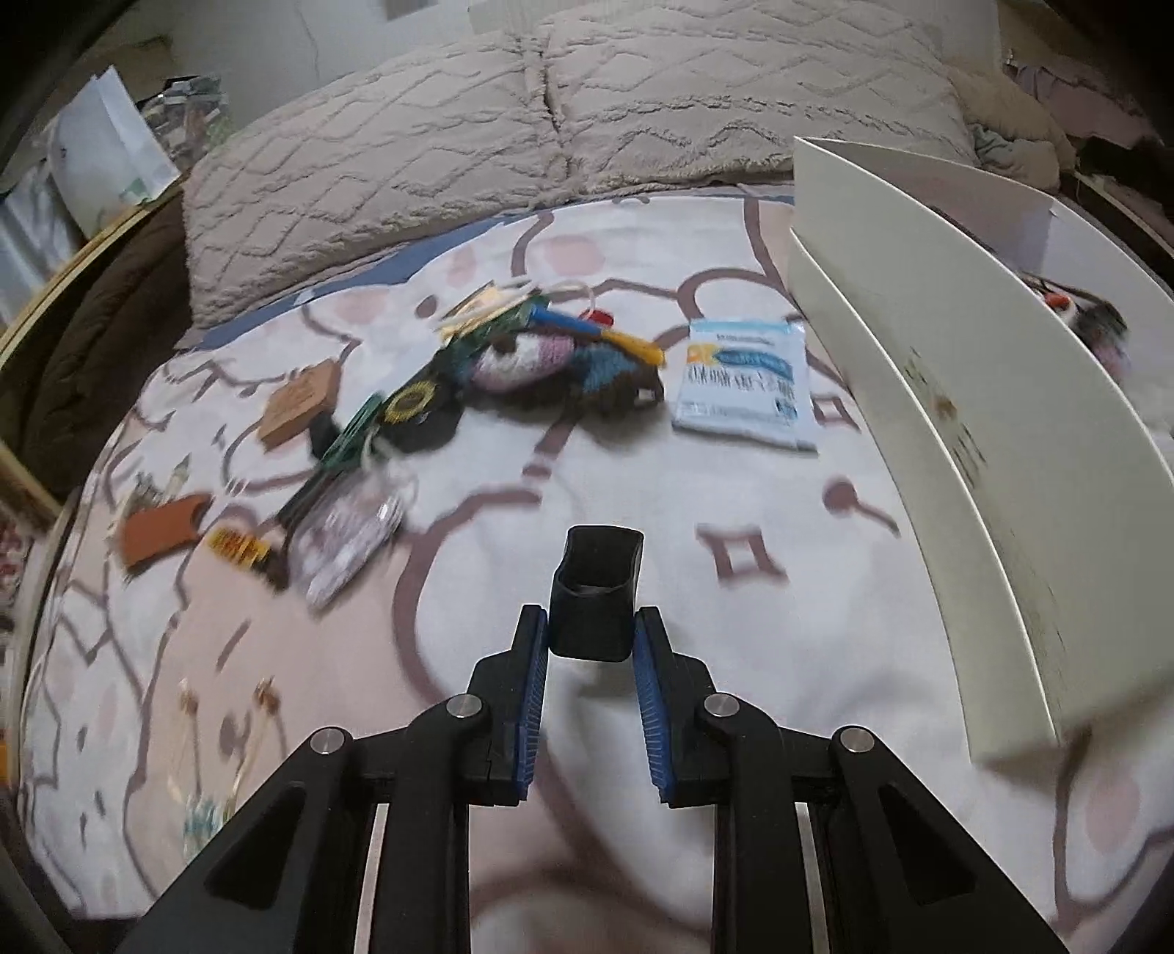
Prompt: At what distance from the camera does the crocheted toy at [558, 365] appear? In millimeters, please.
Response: About 193 millimeters

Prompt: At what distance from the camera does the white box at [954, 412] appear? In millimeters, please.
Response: About 122 millimeters

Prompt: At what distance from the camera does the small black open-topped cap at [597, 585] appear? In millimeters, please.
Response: About 112 millimeters

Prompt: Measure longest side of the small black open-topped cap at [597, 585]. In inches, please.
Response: About 1.4 inches

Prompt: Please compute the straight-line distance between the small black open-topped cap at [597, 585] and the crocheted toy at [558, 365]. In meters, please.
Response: About 0.117 meters

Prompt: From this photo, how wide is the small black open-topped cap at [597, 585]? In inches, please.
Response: About 0.8 inches

